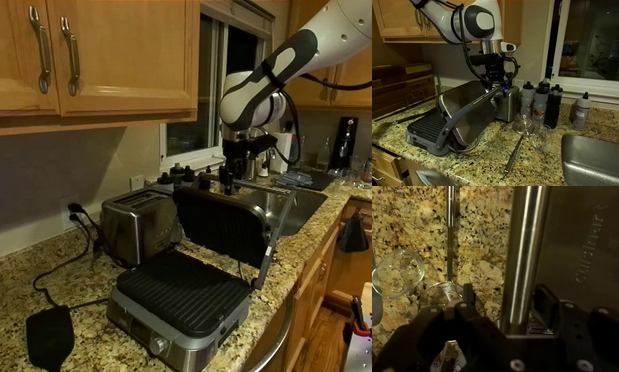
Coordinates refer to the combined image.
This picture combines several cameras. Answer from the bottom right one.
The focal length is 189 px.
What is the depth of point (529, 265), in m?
0.115
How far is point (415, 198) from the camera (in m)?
0.389
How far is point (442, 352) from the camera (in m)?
0.473
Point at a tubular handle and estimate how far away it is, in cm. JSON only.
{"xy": [527, 258], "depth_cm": 11.2}
